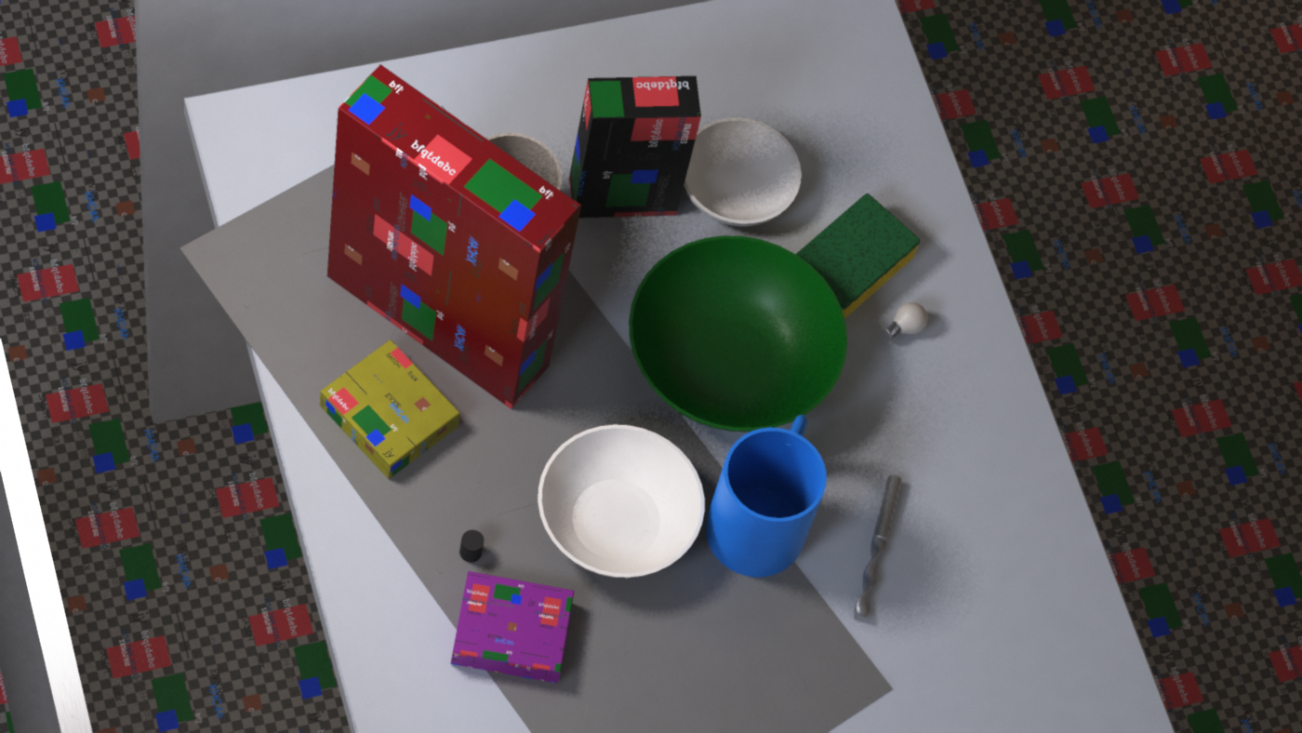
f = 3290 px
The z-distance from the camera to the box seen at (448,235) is 2.51 metres.
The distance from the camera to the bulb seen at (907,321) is 2.72 metres.
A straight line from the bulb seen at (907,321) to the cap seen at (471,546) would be 0.42 metres long.
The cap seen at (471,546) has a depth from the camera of 2.58 metres.
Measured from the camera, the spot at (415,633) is 2.57 metres away.
